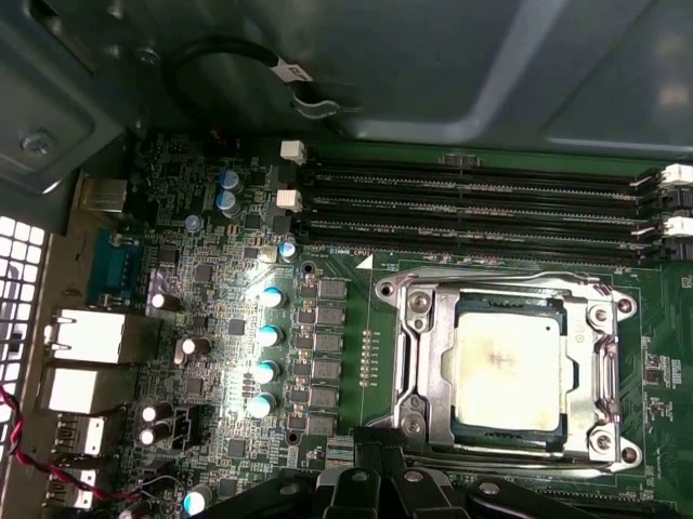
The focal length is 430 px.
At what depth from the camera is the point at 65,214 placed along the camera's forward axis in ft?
0.491

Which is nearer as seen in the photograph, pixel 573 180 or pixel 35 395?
pixel 35 395

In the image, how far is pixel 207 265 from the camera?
17.6 centimetres

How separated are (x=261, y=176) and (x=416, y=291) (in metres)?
0.081

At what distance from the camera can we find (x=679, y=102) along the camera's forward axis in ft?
0.465

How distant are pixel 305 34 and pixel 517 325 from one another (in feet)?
0.408

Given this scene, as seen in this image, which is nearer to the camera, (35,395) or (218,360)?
(35,395)

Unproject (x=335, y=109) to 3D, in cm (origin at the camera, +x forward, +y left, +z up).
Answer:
(16.5, 0.4, 6.0)

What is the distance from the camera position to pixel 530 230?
6.81 inches

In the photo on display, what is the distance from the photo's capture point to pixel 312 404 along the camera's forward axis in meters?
0.160

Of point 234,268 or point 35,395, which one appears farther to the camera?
point 234,268

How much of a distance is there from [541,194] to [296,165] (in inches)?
3.95

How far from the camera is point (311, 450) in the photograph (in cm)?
16.3

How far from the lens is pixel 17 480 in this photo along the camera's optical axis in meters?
0.135

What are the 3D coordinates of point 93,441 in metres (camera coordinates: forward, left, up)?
(0.152, 0.090, -0.063)

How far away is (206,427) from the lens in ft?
0.545

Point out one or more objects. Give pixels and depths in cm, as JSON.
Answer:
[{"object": "cpu cover", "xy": [590, 369], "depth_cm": 15.8}]

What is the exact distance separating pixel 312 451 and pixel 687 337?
0.152 meters
